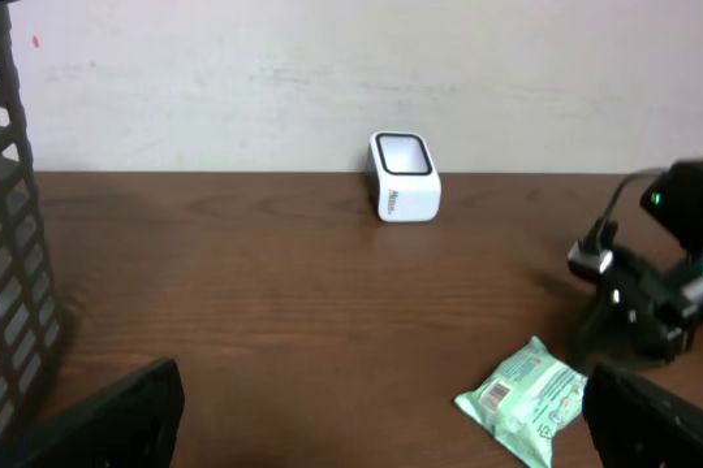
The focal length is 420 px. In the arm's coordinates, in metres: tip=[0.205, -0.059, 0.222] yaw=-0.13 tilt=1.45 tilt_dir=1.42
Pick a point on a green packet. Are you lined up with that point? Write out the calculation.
Green packet: pixel (523, 404)
Spot straight below the gripper: below the image
Error right in the image ≈ 0.153 m
Error up in the image ≈ 0.153 m
Image right, in the arm's axes = (cos(yaw), sin(yaw)) = (cos(-0.13), sin(-0.13)) = (0.992, -0.130)
Image up, in the arm's axes = (-sin(yaw), cos(yaw)) = (0.130, 0.992)
Move = error right × image right + error up × image up = 0.153 × (0.992, -0.130) + 0.153 × (0.130, 0.992) = (0.172, 0.132) m
Target = tip + move = (0.205, -0.059) + (0.172, 0.132) = (0.377, 0.073) m
Length of the move = √(0.172² + 0.132²) = 0.217 m
Lined up (within 0.02 m)? 0.217 ≥ 0.02, so no
